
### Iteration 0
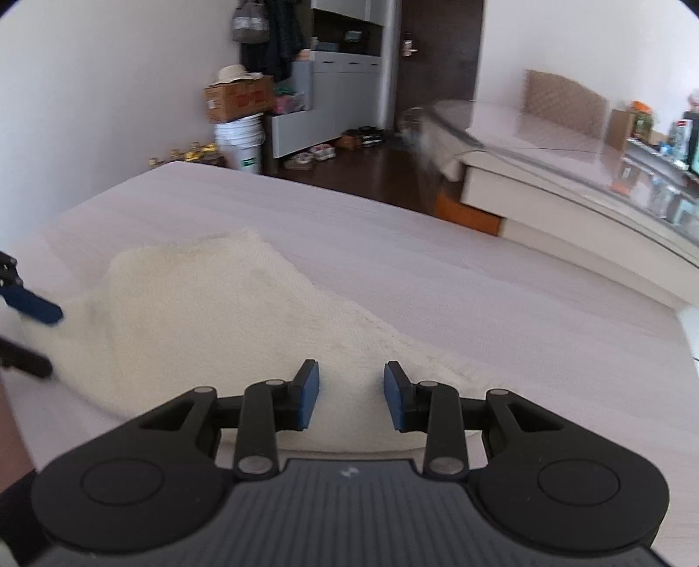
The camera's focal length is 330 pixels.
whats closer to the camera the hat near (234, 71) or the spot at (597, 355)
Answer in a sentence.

That would be the spot at (597, 355).


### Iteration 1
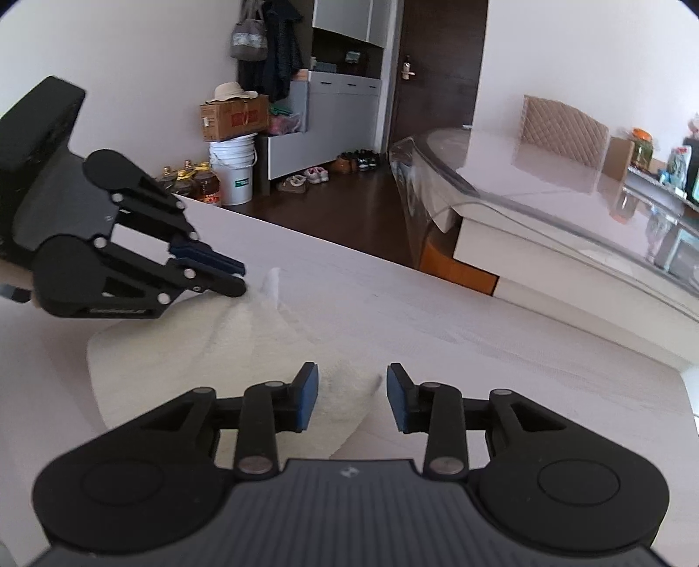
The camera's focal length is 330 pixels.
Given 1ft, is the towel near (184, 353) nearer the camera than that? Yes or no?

yes

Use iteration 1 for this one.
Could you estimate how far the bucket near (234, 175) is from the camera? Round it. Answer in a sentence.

The bucket near (234, 175) sits about 6ft away.

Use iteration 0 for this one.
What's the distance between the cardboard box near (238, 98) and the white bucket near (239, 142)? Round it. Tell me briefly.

~1ft

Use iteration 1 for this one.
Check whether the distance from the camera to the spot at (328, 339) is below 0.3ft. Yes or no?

no

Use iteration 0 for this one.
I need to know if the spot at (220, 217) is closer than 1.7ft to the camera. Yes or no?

yes

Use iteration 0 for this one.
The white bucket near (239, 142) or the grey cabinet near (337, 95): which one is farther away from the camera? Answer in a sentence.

The grey cabinet is deeper.

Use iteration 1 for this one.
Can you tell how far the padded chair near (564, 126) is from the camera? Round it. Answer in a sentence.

I'd say 3ft.

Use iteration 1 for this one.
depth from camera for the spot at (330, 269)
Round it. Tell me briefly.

1ft.

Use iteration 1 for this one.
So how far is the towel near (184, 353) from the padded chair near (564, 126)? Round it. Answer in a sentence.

It's about 5ft.

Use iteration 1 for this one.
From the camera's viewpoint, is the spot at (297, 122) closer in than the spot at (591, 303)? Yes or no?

no

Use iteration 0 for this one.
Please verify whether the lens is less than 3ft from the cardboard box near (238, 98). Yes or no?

no

